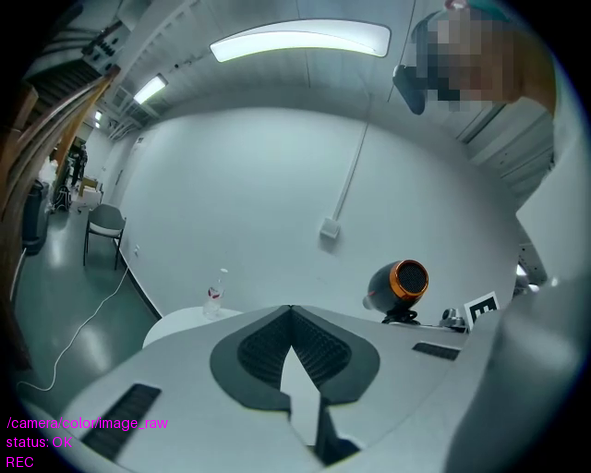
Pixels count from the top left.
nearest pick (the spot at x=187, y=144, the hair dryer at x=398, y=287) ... The hair dryer at x=398, y=287
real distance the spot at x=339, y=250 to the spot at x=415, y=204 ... 546 millimetres
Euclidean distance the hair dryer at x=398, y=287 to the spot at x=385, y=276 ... 33 millimetres
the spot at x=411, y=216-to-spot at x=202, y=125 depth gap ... 416 millimetres
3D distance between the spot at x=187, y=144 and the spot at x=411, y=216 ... 2003 millimetres
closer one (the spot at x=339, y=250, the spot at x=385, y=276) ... The spot at x=385, y=276
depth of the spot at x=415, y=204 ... 665 millimetres
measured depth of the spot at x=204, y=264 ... 845 millimetres
